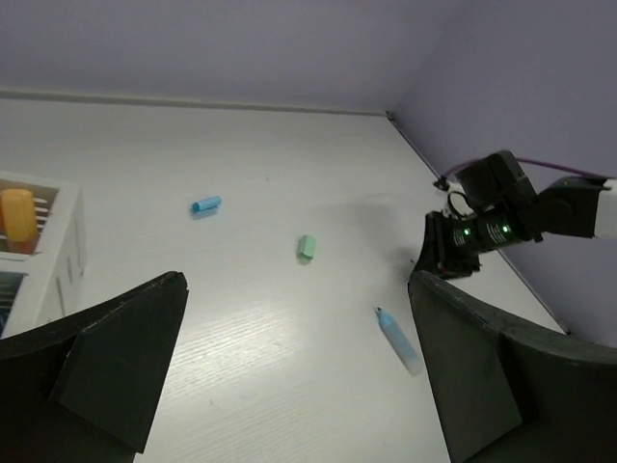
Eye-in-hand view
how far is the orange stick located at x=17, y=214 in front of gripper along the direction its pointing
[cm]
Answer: Around 13.8 centimetres.
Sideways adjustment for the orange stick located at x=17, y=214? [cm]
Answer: Left by 24.9 centimetres.
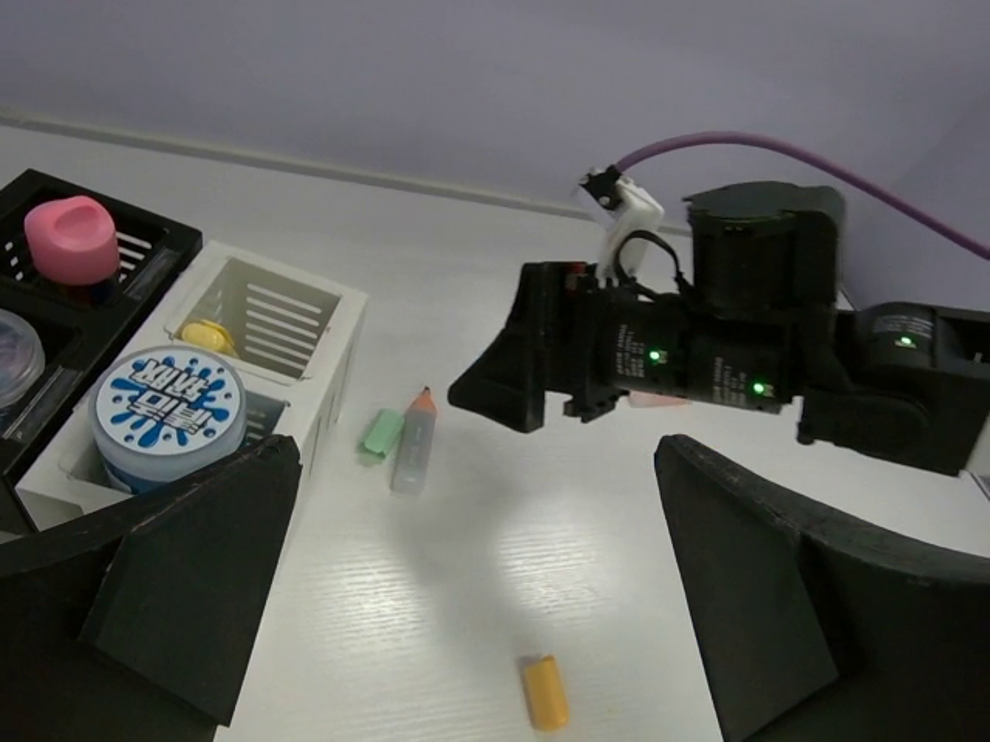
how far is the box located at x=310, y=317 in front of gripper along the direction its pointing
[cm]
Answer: Around 20.6 centimetres.
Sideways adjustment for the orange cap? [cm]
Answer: Right by 3.5 centimetres.
